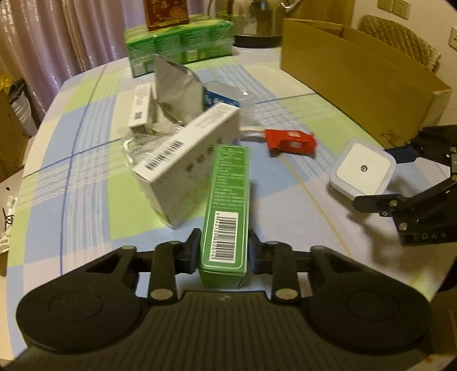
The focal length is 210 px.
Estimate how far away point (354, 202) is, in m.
0.172
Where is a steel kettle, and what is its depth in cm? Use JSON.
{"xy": [257, 22], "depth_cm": 49.2}
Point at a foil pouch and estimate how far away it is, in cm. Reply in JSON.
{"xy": [177, 85], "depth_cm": 26.1}
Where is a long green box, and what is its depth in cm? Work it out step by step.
Position in the image: (228, 199)
Endpoints: (204, 216), (248, 217)
Span in the image = √((248 - 204)² + (217 - 216)²) = 44 px
Actual span ≈ 2.9 cm
Depth = focal length · actual span / span in the image = 210 · 2.9 / 44 = 13.8 cm
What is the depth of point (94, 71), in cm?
51.1
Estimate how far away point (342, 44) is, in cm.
25.1
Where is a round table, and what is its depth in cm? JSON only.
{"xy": [85, 199], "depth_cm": 22.6}
